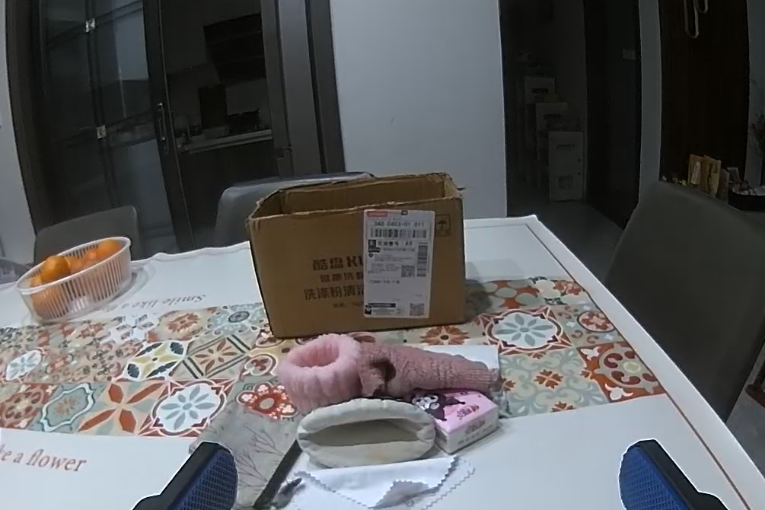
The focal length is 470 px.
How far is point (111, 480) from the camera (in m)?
0.33
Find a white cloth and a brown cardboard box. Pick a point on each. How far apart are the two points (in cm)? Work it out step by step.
White cloth: at (354, 506), depth ≈ 31.4 cm
Brown cardboard box: at (307, 231), depth ≈ 47.8 cm
Offset across the image ≈ 23.4 cm
Depth offset = 47.8 - 31.4 = 16.4 cm
Total distance = sqrt(offset across the image^2 + depth offset^2) = sqrt(23.4^2 + 16.4^2) = 28.6 cm
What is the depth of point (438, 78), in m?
1.50
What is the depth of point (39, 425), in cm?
39.0
